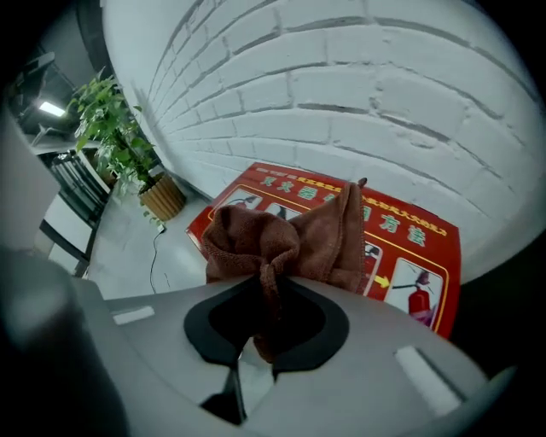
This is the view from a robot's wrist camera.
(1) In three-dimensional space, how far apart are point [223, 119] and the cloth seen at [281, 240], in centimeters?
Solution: ~35.5cm
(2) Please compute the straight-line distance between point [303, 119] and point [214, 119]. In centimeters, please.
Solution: It's about 27.6cm.
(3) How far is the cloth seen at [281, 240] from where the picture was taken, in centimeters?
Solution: About 11.1cm from the camera.
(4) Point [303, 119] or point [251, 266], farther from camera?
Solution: I'd go with point [303, 119].
